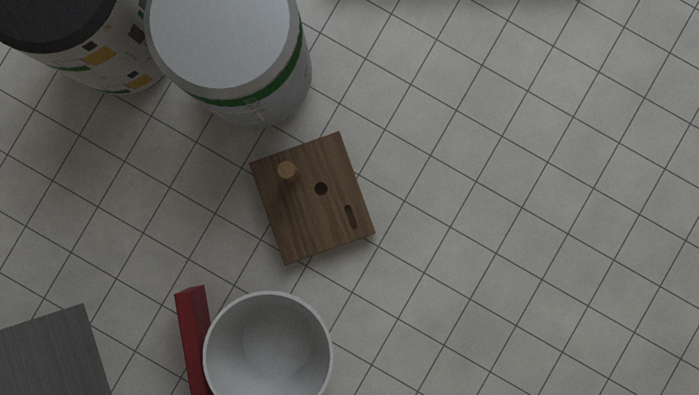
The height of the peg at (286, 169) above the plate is 1.7 inches.
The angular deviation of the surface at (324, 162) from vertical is 90°.
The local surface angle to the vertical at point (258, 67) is 90°.
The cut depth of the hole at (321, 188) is 0.3 inches.
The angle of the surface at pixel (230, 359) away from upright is 16°.
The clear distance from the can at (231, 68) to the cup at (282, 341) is 3.9 inches.
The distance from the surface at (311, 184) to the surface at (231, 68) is 4.5 inches.
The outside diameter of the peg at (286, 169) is 0.4 inches.
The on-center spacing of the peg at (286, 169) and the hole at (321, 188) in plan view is 0.8 inches.
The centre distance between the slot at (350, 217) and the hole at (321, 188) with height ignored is 1.0 inches.
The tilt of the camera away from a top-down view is 2°.
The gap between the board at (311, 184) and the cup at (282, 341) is 0.8 inches.
